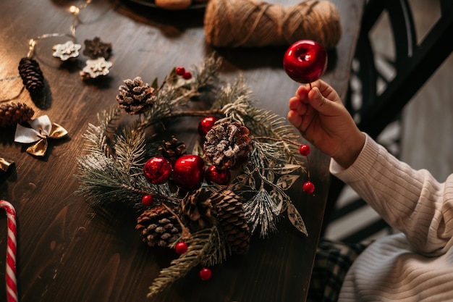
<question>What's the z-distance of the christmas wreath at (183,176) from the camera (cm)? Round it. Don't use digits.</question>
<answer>Sixty-five centimetres</answer>
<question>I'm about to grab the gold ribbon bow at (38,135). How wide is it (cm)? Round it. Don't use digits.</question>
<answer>Six centimetres</answer>
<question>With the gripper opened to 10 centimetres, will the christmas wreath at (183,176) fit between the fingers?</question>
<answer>No</answer>
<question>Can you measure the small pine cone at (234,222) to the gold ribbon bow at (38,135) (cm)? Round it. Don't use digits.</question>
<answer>Twenty-six centimetres</answer>
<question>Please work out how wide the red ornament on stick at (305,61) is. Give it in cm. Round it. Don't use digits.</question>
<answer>Four centimetres</answer>
